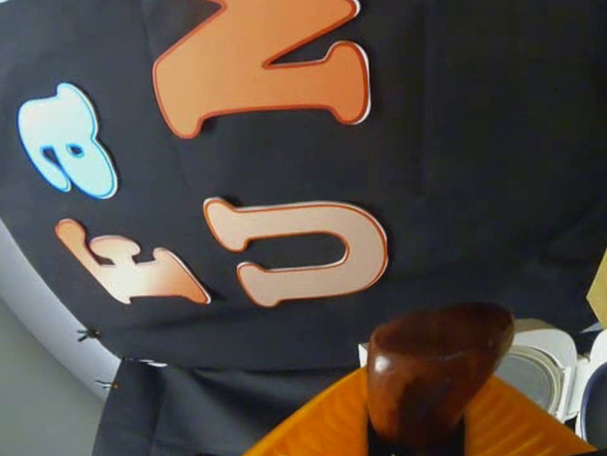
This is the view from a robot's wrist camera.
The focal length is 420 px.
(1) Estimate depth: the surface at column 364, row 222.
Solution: 68.5 centimeters.
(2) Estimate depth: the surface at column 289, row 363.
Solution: 104.6 centimeters.
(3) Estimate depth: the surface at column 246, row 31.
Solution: 46.6 centimeters.
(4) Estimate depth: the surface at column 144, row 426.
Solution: 102.8 centimeters.
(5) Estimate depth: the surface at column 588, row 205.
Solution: 59.9 centimeters.
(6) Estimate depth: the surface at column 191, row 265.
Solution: 83.5 centimeters.
